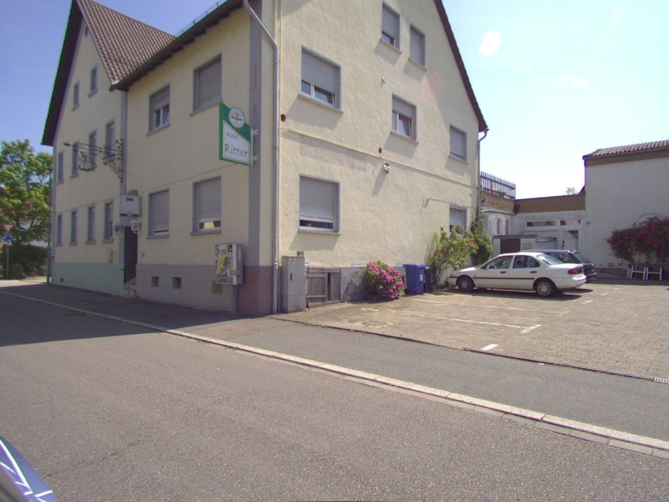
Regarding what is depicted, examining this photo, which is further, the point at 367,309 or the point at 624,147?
the point at 624,147

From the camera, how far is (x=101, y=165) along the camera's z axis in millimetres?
18686

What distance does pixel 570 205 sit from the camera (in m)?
21.8

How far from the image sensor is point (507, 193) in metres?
22.7

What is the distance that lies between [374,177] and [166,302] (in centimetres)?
806

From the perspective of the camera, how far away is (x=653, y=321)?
893 cm

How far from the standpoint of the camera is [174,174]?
45.3 feet

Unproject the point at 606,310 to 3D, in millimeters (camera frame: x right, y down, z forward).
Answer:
(6925, 1465, 10525)

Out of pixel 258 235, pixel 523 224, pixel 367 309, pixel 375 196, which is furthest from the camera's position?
pixel 523 224

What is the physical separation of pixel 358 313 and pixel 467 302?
4034mm

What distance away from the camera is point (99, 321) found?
10641 mm

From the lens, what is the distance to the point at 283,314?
1065cm

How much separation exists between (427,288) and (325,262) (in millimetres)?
4703

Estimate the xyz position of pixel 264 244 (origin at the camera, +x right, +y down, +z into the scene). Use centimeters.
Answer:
(-177, -17, 1058)

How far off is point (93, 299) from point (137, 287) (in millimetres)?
2069

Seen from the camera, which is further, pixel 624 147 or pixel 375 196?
pixel 624 147

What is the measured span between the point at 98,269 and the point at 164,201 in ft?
21.3

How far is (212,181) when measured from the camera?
40.8 ft

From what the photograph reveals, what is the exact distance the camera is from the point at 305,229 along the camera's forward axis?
1185 cm

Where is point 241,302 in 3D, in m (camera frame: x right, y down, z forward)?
(-2.44, 1.32, 11.01)

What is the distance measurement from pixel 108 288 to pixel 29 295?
416 centimetres

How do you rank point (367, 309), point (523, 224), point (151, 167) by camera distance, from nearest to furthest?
point (367, 309)
point (151, 167)
point (523, 224)

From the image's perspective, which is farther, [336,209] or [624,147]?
[624,147]
